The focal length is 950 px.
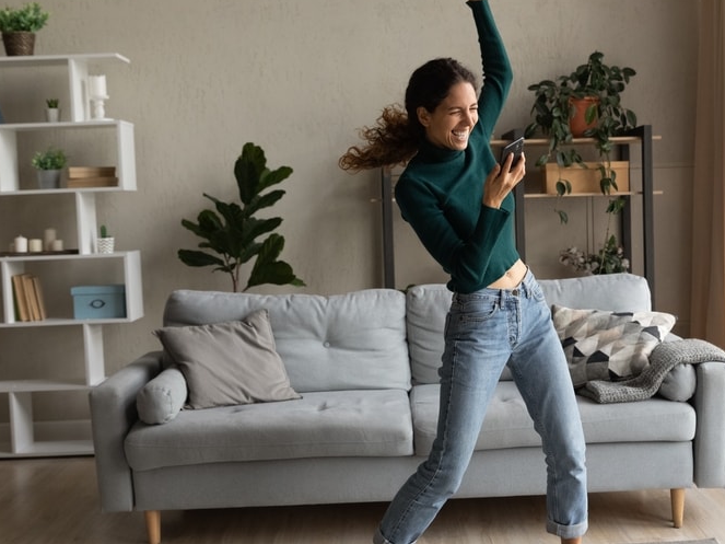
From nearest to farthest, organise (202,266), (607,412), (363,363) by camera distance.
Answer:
(607,412), (363,363), (202,266)

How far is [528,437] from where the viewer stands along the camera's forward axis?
298 cm

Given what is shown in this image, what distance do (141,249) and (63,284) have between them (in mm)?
421

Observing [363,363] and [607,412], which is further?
[363,363]

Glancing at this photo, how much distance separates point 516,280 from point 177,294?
1.73 metres

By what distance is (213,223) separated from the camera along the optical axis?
14.3 feet

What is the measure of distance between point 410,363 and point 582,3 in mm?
2057

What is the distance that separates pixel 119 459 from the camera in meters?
3.06

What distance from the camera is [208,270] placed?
4.68m

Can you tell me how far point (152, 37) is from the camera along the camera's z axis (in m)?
4.63

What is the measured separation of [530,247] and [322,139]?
1.14m

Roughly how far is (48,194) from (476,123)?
2.95m

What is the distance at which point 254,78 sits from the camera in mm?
4621

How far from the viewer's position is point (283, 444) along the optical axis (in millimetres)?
3009

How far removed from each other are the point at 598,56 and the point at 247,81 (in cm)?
166

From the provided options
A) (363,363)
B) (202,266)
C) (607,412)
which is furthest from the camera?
(202,266)

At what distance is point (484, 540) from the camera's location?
9.90 ft

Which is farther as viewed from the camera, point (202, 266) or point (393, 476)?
point (202, 266)

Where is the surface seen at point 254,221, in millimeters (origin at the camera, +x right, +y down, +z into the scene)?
(-487, -227, 4337)

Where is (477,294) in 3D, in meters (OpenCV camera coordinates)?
(0.28, 0.06, 2.34)

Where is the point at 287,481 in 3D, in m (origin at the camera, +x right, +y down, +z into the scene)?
(-0.24, 0.66, 3.04)

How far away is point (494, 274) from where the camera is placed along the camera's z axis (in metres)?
2.33
